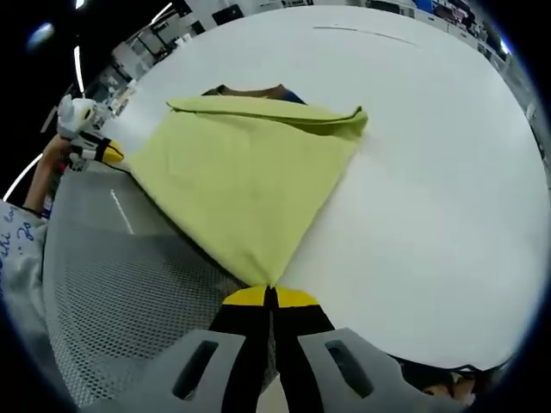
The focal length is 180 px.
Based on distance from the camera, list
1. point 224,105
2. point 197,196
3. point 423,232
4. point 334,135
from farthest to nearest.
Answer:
point 224,105 > point 197,196 > point 334,135 > point 423,232

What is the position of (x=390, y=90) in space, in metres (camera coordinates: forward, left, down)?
(0.163, -0.154, -0.151)

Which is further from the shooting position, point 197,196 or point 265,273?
point 197,196

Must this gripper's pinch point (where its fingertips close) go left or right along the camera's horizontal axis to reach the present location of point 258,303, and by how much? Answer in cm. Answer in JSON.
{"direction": "left", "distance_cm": 1.8}

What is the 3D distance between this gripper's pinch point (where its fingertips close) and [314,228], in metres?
0.05

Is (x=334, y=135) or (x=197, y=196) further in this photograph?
(x=197, y=196)

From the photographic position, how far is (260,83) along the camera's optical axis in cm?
24.0

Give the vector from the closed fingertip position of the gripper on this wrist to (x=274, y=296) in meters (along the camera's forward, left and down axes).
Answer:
(-0.031, 0.010, -0.004)

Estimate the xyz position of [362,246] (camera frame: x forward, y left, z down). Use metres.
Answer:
(0.125, -0.069, 0.030)

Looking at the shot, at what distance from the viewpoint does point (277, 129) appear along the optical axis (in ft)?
0.58

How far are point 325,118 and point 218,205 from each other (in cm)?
13.3

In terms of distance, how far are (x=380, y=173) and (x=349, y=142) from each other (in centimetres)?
4.1

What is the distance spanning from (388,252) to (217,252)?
13.8cm

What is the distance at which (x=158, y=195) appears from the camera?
0.21m

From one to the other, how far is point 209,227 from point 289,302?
104 millimetres

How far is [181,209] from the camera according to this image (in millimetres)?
182

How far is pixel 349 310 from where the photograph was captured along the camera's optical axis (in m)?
0.11

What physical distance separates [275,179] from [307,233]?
0.177ft

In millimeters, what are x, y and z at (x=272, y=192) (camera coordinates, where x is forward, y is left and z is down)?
(152, 0, -12)

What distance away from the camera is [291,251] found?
0.13 metres

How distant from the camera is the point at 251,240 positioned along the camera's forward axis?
0.14 m

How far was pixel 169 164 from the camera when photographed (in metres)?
0.23

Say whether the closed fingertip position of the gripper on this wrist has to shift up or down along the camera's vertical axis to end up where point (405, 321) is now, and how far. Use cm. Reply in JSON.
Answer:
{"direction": "down", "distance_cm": 3.3}

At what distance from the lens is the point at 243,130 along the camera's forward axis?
0.638ft

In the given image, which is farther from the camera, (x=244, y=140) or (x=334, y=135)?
(x=244, y=140)

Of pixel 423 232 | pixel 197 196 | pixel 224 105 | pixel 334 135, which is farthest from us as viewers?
pixel 224 105

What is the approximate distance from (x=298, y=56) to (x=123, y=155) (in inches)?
15.60
